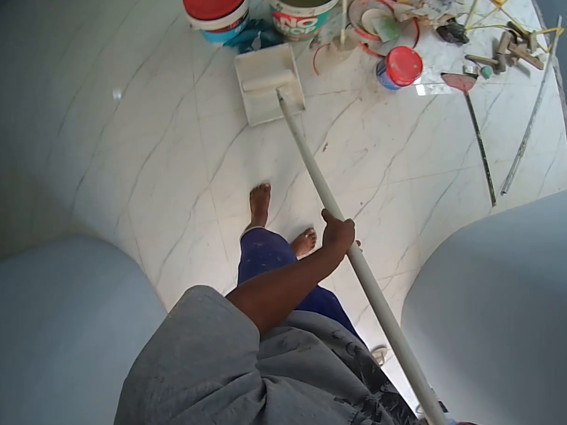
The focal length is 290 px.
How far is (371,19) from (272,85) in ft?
2.12

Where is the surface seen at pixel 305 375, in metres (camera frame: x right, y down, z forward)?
(0.020, 0.207, 0.323)

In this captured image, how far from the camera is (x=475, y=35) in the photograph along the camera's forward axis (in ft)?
3.89

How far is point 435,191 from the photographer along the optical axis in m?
1.36

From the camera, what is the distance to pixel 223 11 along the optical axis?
0.95m

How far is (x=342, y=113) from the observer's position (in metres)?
1.30

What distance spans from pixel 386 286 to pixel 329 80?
1.11m

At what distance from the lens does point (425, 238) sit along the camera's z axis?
1.40m

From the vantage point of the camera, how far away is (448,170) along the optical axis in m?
1.33

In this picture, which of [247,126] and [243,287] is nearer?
[243,287]

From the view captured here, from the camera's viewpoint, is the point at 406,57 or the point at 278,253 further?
the point at 406,57

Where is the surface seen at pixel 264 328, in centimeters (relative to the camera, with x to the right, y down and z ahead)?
(-3.6, 18.2, 42.8)

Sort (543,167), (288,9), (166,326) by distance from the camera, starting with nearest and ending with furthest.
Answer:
(166,326)
(288,9)
(543,167)

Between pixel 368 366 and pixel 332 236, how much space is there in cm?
27.9

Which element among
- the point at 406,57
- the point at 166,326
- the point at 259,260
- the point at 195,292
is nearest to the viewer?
the point at 166,326

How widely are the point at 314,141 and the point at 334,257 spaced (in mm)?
901

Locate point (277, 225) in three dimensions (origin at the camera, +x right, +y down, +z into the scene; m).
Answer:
(-0.028, 0.062, 1.384)

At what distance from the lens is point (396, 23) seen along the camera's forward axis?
3.888 ft

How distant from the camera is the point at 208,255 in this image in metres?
1.40

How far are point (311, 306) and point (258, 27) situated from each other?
1.31 meters

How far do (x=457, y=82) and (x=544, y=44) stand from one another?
1.06m

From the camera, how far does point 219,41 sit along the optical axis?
3.882ft

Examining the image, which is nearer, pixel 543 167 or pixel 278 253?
pixel 278 253
